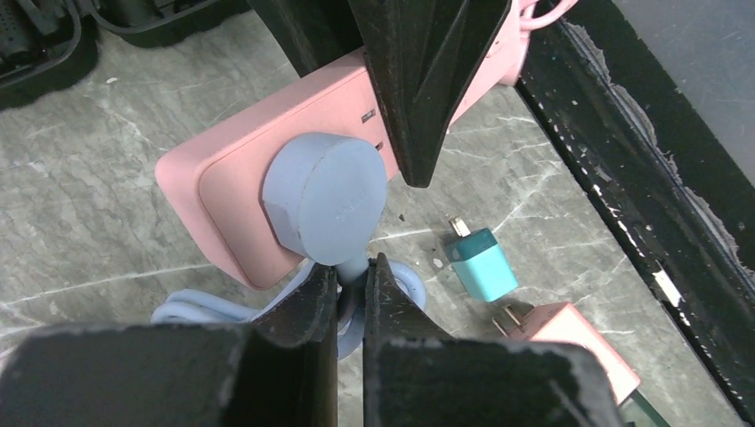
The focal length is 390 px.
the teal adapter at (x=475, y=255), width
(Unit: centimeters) 3.6cm
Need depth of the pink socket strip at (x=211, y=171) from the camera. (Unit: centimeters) 9.5cm
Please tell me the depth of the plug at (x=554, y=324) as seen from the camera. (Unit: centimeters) 23.1cm
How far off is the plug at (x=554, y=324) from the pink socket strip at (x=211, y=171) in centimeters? 21.5cm
